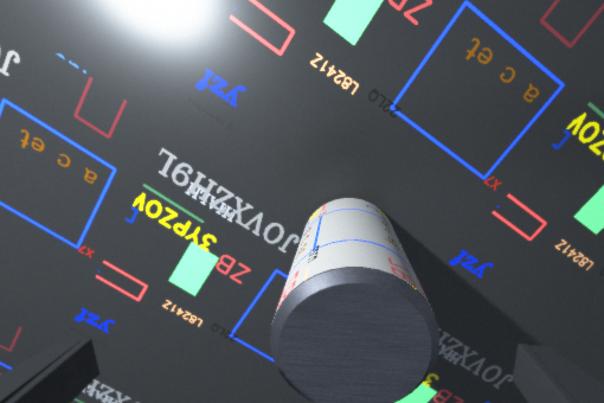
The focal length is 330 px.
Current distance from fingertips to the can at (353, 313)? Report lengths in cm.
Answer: 4.1 centimeters
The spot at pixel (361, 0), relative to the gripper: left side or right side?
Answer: Right
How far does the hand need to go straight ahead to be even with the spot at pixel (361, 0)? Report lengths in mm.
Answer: 155 millimeters
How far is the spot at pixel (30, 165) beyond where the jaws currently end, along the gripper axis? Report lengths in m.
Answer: 0.157 meters
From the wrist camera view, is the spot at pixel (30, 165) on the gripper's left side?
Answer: Yes
